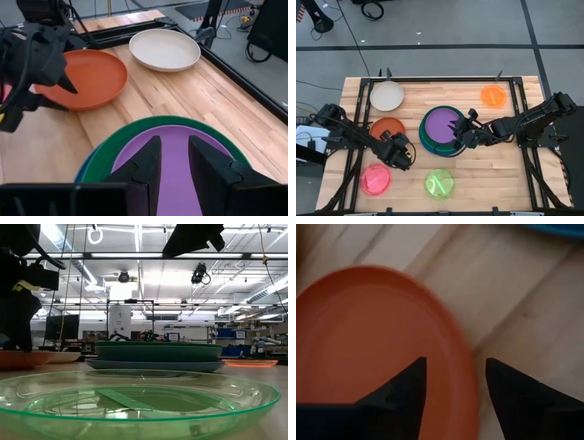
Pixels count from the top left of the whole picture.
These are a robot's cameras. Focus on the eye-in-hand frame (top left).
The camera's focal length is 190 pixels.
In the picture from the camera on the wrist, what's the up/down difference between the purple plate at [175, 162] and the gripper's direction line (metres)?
down by 0.135 m
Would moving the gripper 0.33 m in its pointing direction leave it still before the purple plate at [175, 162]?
nope
